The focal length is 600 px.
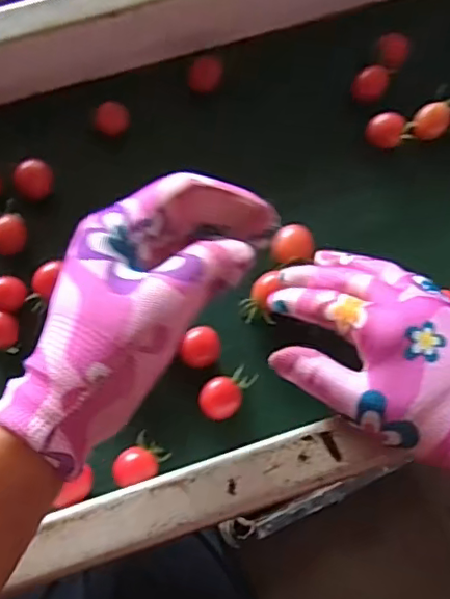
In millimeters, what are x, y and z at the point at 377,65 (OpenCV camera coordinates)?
(108, -166, 490)

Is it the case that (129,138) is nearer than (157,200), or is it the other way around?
(157,200)

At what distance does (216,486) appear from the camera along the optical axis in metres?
0.32

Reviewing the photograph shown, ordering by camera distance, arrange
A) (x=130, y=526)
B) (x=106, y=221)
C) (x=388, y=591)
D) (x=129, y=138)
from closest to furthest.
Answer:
(x=106, y=221), (x=130, y=526), (x=129, y=138), (x=388, y=591)

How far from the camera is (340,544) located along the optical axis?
87.8cm

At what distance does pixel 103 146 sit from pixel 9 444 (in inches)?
11.72

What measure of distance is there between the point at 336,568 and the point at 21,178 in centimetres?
73.0

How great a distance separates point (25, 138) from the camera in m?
0.44

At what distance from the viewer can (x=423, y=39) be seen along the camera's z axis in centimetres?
59.6

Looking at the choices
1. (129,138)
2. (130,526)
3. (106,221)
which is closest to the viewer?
(106,221)

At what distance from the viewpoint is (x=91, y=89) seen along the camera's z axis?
47.1cm

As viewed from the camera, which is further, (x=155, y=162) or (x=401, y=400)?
(x=155, y=162)

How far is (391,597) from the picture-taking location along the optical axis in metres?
0.83

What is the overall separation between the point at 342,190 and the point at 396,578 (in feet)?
2.01

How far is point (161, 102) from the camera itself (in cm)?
47.9

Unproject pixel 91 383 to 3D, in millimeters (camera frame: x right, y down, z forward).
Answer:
(-51, 32, 224)

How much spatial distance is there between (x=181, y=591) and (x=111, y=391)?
34.5cm

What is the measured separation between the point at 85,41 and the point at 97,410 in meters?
0.32

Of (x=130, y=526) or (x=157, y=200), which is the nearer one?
(x=157, y=200)

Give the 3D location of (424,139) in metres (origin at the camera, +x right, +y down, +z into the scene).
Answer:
(0.142, -0.112, 0.484)

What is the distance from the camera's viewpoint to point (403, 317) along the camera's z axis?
1.052 ft

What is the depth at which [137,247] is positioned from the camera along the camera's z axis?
9.83 inches

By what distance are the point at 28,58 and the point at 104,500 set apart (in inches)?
12.43
